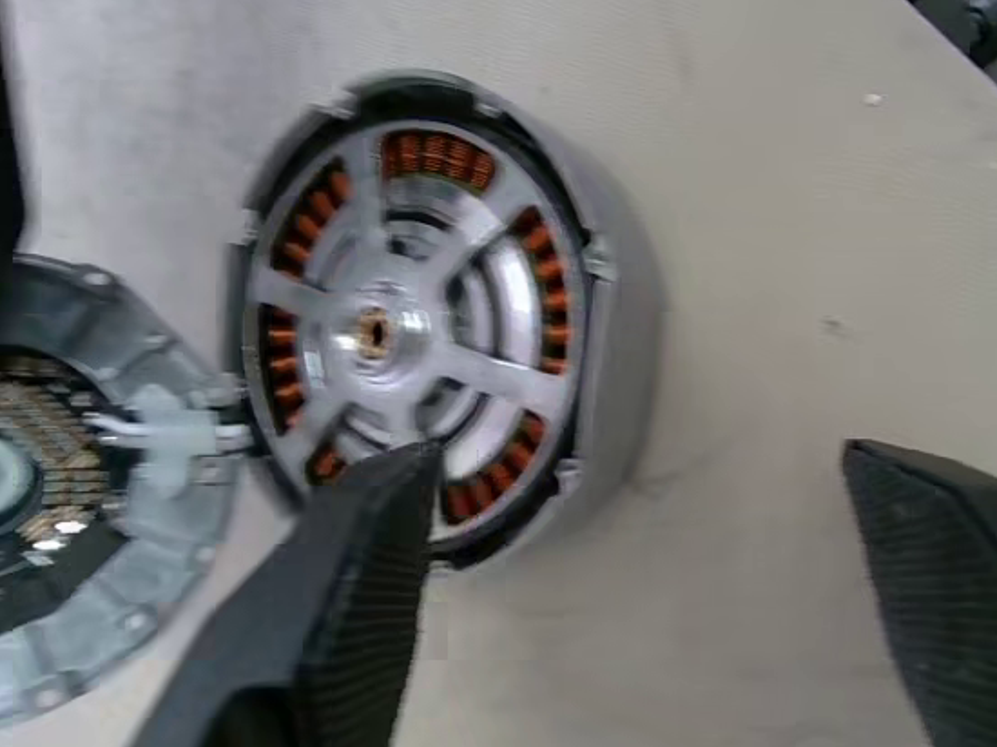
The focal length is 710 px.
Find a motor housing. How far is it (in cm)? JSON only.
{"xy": [609, 310], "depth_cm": 11.0}
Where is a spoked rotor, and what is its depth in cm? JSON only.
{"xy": [410, 336], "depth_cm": 12.6}
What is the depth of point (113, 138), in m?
0.196
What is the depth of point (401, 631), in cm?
8.0
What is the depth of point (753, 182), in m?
0.118
